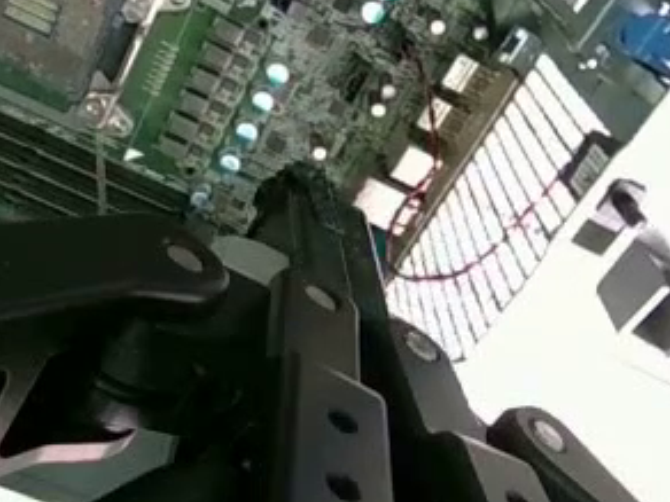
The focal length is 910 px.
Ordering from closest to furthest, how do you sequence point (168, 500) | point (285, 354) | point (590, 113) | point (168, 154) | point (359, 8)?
point (168, 500) < point (285, 354) < point (590, 113) < point (359, 8) < point (168, 154)

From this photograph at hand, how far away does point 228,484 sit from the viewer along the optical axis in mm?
88

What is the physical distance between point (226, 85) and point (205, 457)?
0.272 meters

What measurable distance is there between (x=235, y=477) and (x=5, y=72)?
0.293m

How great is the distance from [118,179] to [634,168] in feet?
0.731

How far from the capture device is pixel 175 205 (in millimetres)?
374

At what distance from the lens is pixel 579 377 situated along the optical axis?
45.3 centimetres

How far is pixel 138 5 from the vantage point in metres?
0.331

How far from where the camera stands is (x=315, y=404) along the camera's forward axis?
0.095m

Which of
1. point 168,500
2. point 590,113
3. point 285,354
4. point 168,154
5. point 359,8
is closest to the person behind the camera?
point 168,500

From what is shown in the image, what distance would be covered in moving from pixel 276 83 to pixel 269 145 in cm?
2.8

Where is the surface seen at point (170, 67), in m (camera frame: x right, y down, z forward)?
(-0.063, -0.070, 0.347)

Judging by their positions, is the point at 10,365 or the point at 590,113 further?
the point at 590,113

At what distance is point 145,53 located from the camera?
34.3cm

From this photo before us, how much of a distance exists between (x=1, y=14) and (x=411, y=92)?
0.157 meters

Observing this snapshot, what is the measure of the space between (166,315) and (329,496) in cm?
3.6

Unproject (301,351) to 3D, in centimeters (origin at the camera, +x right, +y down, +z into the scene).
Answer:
(-0.4, 1.2, 10.8)

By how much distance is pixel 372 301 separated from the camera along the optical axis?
137 millimetres

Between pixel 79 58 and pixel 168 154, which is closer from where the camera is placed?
pixel 79 58

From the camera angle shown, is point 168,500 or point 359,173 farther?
point 359,173

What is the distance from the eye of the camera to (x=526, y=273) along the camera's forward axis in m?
0.230

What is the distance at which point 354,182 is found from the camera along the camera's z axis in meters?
0.353

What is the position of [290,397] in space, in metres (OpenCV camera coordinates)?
(-0.005, 0.015, 0.094)
